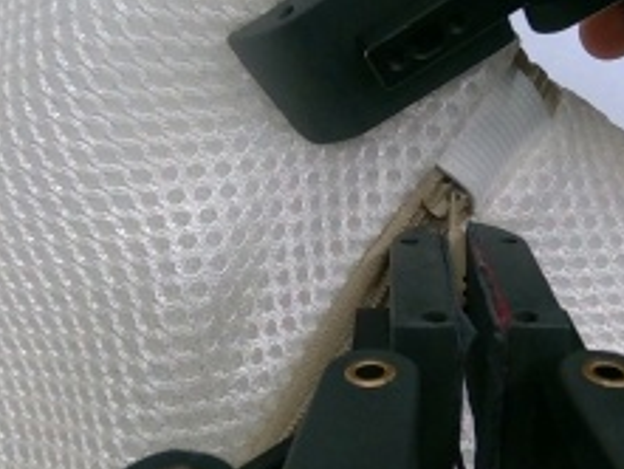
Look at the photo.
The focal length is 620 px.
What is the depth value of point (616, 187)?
Roughly 0.133 m from the viewpoint.
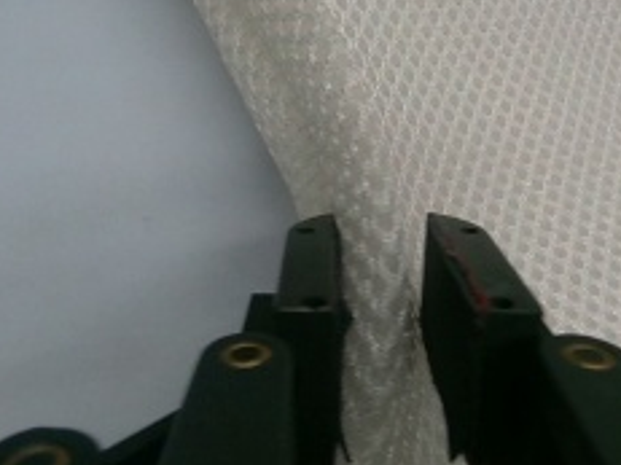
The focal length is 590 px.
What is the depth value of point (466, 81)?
Roughly 0.134 m from the viewpoint.
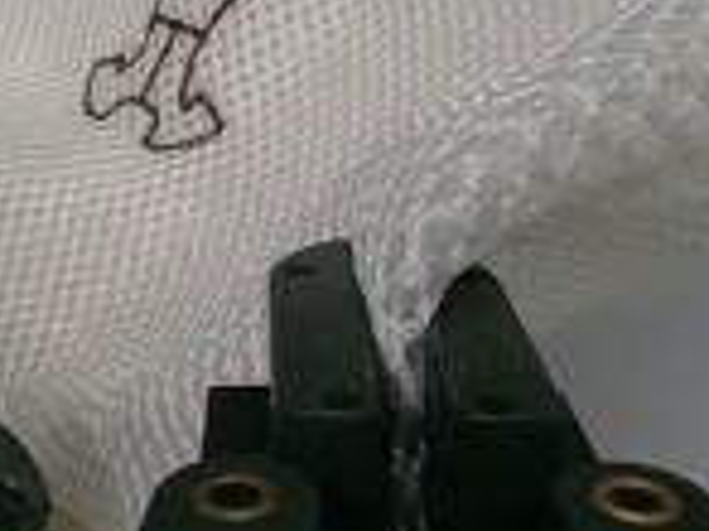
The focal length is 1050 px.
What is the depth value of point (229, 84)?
Roughly 0.238 m from the viewpoint.
